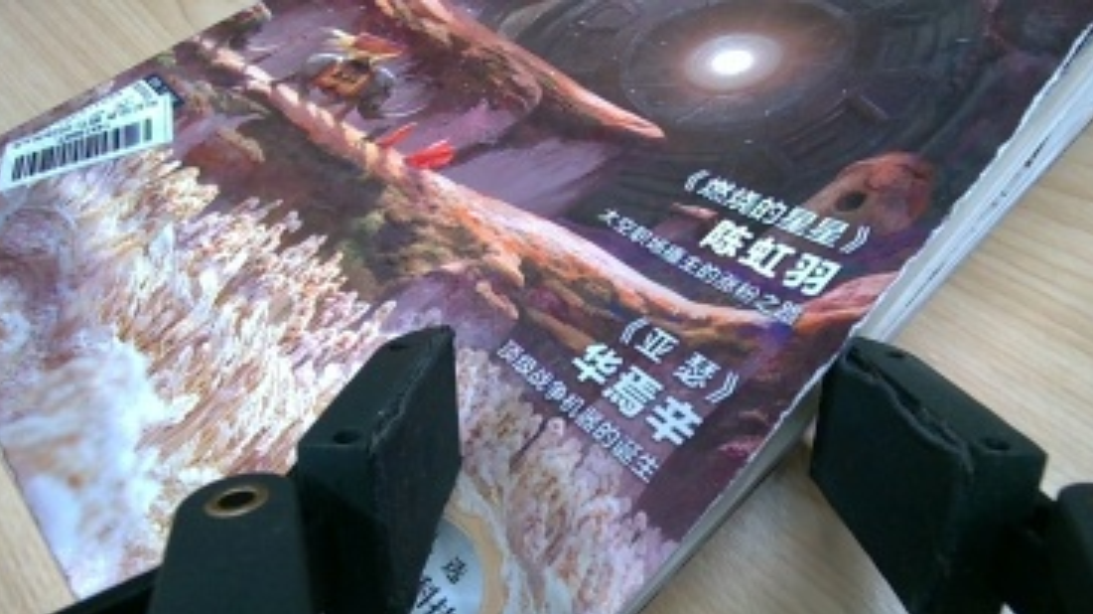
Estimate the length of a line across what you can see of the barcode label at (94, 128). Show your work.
Real span ≈ 4.5 cm
Opposite edges: (4, 155), (178, 103)
Span in pixels = √((178 − 4)² + (155 − 103)²) = 182 px
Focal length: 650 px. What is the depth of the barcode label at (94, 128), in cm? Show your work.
Depth = focal length × real span ÷ span in pixels = 650 × 4.5 ÷ 182 = 16.1 cm
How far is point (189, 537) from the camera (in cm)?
5.8
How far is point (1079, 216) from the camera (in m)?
0.13
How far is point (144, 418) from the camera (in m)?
0.10
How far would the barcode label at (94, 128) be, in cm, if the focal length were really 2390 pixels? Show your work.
Depth = focal length × real span ÷ span in pixels = 2390 × 4.5 ÷ 182 = 59.1 cm
